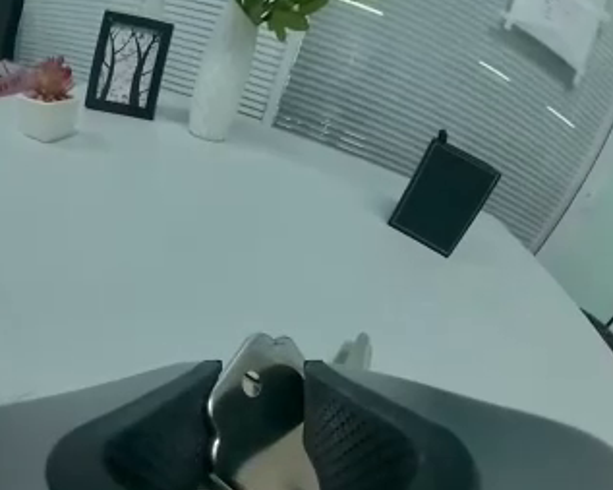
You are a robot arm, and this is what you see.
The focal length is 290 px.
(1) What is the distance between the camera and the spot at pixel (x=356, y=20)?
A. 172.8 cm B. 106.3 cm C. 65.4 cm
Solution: C
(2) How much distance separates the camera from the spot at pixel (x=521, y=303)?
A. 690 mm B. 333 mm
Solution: B
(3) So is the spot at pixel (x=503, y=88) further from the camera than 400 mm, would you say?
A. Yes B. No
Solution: A
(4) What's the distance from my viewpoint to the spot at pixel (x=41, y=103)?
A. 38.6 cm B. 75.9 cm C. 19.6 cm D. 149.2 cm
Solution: C
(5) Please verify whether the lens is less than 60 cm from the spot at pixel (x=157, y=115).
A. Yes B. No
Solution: A
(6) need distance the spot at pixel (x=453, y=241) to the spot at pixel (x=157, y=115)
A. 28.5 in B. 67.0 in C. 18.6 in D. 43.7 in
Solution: C
